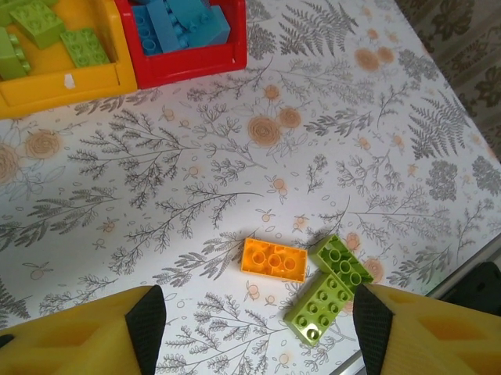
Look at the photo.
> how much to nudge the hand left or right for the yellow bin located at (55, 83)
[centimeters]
17.1 cm to the left.
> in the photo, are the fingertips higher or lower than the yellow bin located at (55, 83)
Lower.
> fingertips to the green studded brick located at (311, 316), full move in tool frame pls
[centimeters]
5.3 cm to the right / 16.2 cm down / 13.6 cm forward.
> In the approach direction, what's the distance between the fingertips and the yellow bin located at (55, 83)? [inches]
7.9 in.
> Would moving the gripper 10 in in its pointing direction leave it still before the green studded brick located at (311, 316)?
No.
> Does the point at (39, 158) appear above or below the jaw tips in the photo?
Above.
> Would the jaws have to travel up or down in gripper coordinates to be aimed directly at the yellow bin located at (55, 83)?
Up.
